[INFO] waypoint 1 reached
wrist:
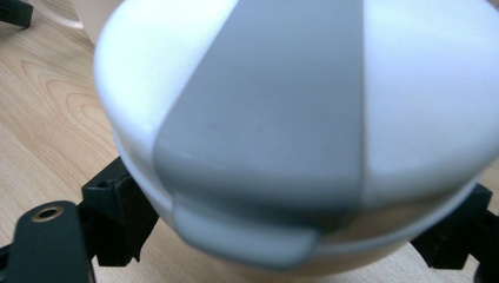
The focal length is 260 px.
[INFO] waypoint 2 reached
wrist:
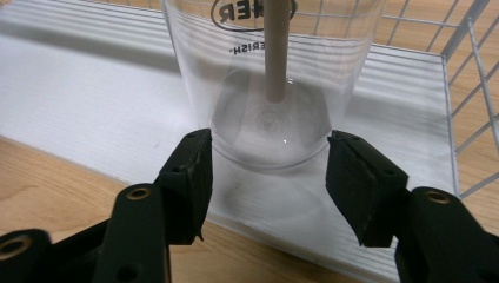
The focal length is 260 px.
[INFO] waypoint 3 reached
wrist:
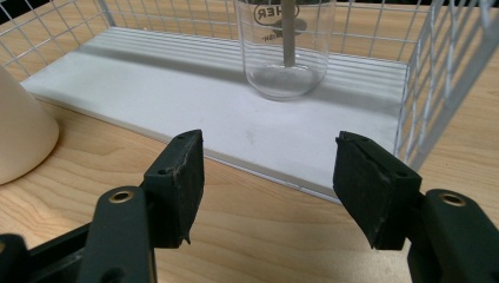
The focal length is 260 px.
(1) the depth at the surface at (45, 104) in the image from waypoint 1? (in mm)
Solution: Around 202 mm.
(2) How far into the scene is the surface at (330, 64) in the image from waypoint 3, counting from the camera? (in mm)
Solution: Around 244 mm.
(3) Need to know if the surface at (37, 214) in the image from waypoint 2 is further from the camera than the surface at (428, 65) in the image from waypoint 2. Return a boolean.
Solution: False
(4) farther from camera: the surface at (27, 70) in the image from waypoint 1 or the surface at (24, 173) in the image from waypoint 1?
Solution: The surface at (27, 70) in the image from waypoint 1.
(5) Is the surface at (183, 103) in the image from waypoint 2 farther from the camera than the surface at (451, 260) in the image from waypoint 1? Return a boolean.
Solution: True
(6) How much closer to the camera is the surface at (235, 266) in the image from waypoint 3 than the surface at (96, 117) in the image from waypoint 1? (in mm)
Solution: 43 mm.
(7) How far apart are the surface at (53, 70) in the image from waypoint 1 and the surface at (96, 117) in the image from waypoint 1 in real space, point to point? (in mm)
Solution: Around 82 mm.
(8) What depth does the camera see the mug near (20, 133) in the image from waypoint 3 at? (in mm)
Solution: Around 206 mm.
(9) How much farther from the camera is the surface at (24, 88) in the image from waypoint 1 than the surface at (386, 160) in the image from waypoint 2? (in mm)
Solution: 139 mm.
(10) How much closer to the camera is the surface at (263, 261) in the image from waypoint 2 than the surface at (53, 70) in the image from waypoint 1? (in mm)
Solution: 111 mm.
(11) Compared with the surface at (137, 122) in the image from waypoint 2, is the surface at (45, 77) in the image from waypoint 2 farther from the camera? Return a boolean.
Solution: True
